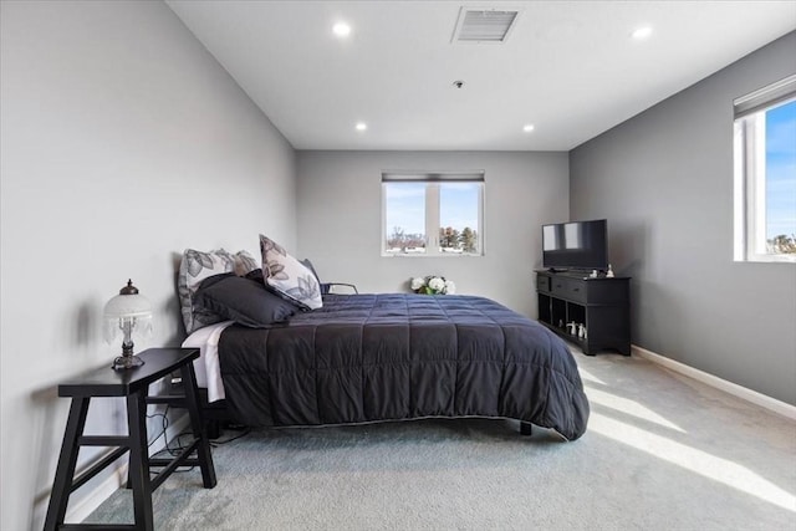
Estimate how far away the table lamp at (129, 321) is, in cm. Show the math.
Opposite edges: (127, 280), (138, 367)
Real size ≈ 35.3 cm
Size in pixels = sqrt((138 - 127)^2 + (367 - 280)^2) = 88 px
Focal length ≈ 360 px
Distance from the camera = focal length * real size / size in pixels = 360 * 35.3 / 88 = 144.4 cm
